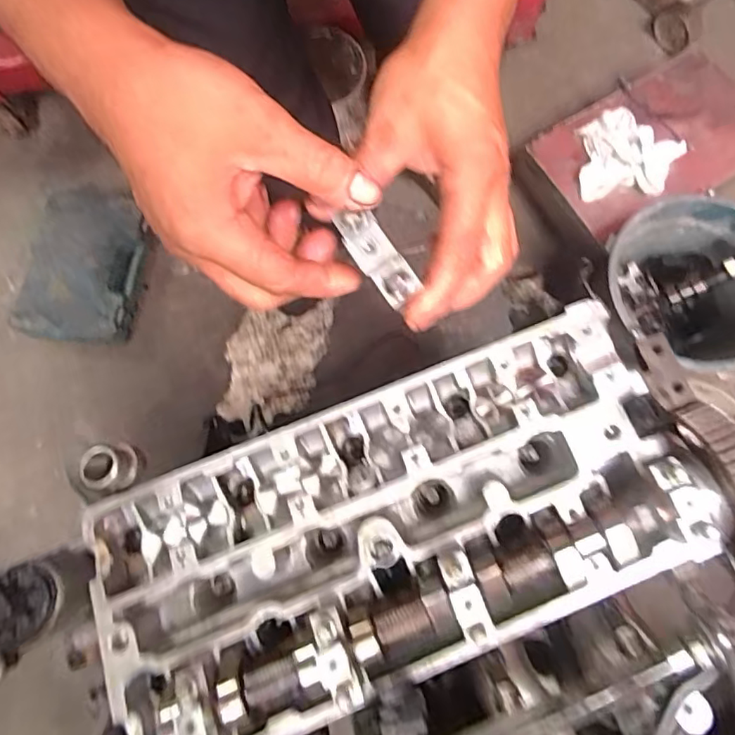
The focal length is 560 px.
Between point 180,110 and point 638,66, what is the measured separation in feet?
3.90

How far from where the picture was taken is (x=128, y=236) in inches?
40.91

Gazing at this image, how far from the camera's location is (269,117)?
8.70 inches

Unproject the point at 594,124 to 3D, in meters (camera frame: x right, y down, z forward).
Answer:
(0.404, -0.432, 0.901)

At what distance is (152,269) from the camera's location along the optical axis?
1.07 m

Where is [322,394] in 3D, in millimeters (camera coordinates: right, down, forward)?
(-76, 41, 1020)

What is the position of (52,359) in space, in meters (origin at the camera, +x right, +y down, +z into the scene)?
(-0.568, -0.025, 1.080)

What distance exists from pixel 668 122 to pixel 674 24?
28.6 cm

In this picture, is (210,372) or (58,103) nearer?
(210,372)

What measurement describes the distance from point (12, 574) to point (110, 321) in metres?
0.64

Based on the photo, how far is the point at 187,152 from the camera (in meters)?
0.22

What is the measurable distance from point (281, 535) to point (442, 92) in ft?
1.10

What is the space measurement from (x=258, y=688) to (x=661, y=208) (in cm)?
76.2

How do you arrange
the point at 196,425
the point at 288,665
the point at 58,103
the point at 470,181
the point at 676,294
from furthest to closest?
the point at 58,103, the point at 196,425, the point at 676,294, the point at 288,665, the point at 470,181

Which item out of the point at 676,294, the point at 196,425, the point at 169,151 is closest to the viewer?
the point at 169,151

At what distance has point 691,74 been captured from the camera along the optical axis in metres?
0.88

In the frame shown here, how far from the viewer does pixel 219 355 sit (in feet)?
3.44

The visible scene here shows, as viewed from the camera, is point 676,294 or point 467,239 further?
point 676,294

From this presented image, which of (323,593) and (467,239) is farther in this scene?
(323,593)

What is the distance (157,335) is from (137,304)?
67mm

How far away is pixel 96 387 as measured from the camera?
1075 millimetres

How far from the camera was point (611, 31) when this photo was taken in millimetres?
1066

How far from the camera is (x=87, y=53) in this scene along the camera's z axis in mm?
217
